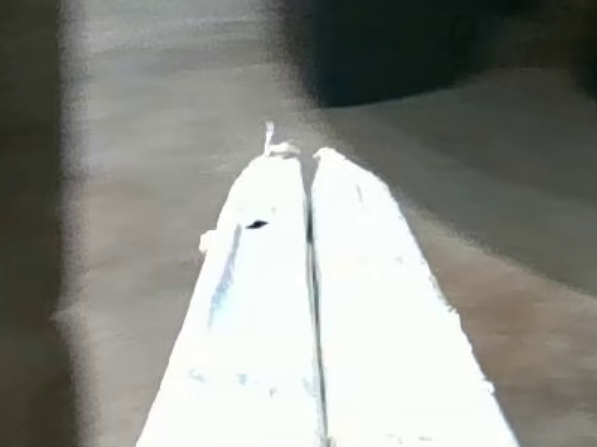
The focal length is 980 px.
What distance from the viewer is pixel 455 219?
109.8 cm

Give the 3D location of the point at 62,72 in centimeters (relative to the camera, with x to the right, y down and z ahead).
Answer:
(-30.9, -19.6, 124.0)

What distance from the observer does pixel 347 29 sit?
45.42 inches

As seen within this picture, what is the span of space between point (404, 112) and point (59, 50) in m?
0.461

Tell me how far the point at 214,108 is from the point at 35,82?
9.27 inches

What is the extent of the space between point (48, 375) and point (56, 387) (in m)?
0.017

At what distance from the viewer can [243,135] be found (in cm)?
116.6

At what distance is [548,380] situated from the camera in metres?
0.947

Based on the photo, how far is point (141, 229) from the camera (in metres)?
1.045

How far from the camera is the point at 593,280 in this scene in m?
1.049

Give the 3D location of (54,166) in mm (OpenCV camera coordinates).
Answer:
(-285, -65, 1106)

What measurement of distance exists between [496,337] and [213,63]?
533 millimetres

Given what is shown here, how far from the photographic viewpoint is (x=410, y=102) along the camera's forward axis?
125.4 centimetres

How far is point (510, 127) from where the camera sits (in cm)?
123.3

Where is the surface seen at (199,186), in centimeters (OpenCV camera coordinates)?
(-11.5, -4.2, 110.2)

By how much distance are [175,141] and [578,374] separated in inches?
20.52

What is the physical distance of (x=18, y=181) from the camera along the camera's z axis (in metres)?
1.084
